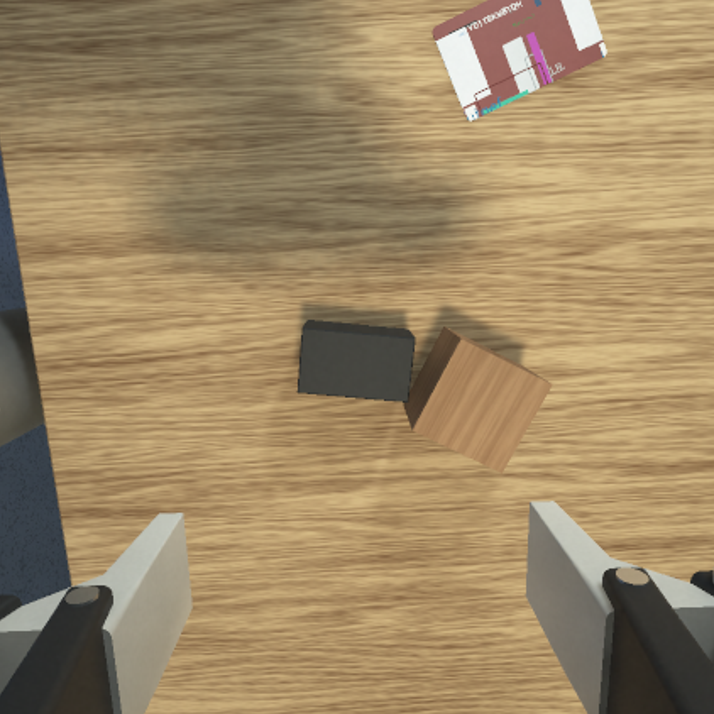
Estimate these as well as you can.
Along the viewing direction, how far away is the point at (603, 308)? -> 34.2 cm.
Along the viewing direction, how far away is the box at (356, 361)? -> 30.5 cm.
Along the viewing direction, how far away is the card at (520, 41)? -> 31.5 cm.
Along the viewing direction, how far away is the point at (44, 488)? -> 89.9 cm.
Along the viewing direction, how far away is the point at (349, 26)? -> 31.4 cm.
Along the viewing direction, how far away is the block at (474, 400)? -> 29.5 cm.
